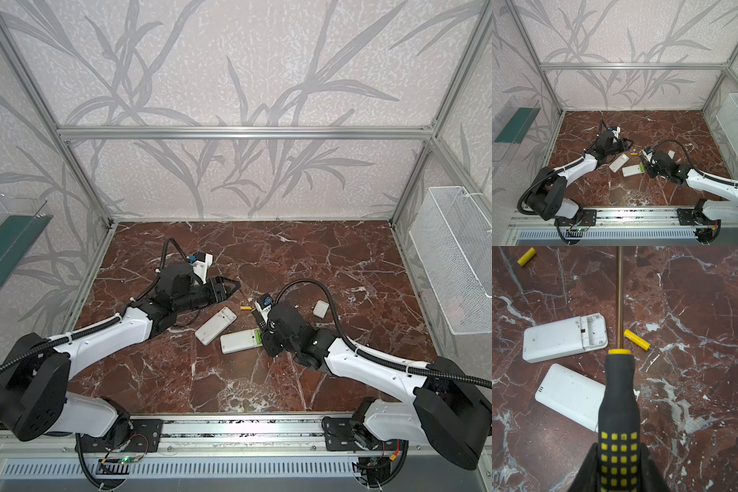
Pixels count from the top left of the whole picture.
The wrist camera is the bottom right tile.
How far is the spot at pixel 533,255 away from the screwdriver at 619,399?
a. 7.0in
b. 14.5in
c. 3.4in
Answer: b. 14.5in
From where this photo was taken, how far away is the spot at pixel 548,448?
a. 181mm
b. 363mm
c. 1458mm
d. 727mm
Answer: a. 181mm
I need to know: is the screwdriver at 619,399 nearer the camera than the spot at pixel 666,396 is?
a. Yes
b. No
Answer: a. Yes
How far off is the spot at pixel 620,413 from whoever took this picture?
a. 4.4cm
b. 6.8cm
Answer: b. 6.8cm
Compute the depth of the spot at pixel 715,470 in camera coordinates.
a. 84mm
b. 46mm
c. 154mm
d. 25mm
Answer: c. 154mm
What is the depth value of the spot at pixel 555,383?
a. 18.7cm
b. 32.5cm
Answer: a. 18.7cm
